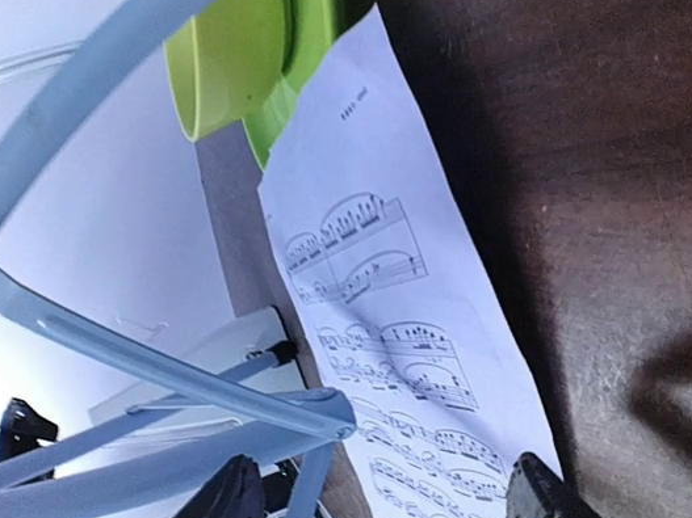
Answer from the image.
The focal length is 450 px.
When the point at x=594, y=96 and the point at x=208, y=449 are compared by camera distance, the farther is the point at x=208, y=449.
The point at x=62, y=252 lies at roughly 66.6 centimeters from the camera.
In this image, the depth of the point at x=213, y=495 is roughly 7.6 centimeters.
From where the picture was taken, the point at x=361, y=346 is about 20.3 centimeters away.
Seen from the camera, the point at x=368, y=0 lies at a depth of 13.7 centimeters.
